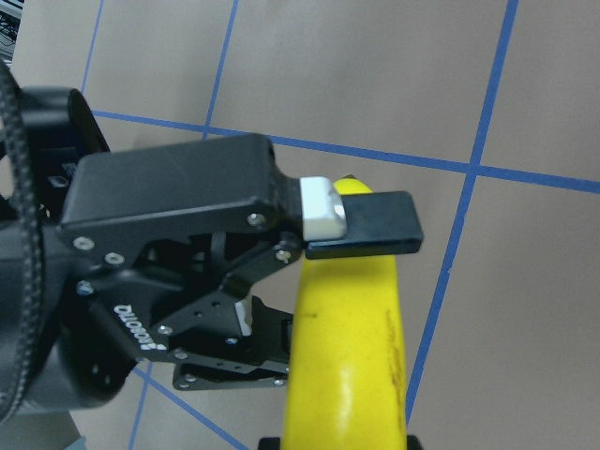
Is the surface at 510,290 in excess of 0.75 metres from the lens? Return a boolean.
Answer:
false
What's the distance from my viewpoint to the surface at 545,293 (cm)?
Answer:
38 centimetres
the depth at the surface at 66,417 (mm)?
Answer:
258 millimetres
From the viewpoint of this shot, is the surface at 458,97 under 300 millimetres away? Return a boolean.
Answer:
false
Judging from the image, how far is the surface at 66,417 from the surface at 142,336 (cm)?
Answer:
14 centimetres
